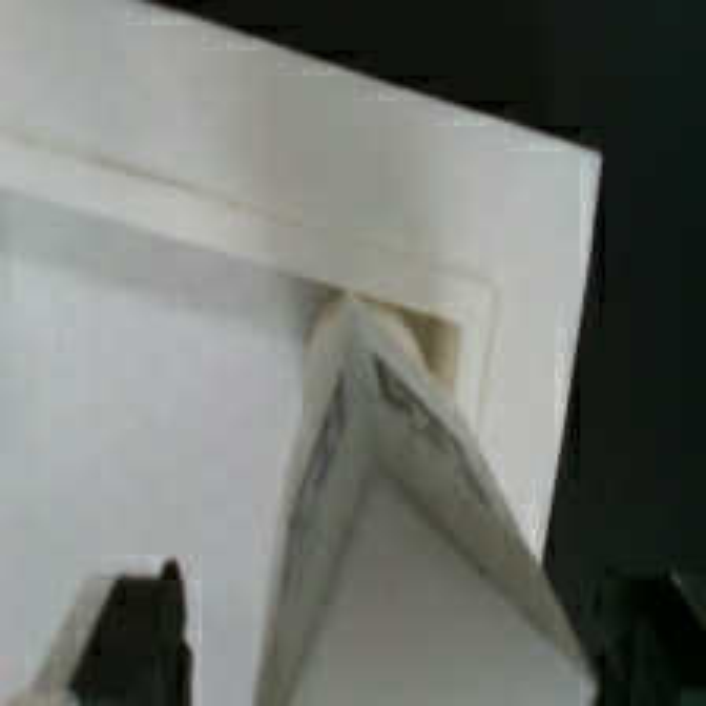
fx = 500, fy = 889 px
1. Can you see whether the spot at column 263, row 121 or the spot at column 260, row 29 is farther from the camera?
the spot at column 260, row 29
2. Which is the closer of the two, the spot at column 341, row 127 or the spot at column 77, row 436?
the spot at column 341, row 127
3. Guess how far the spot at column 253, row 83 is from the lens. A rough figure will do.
about 108 millimetres
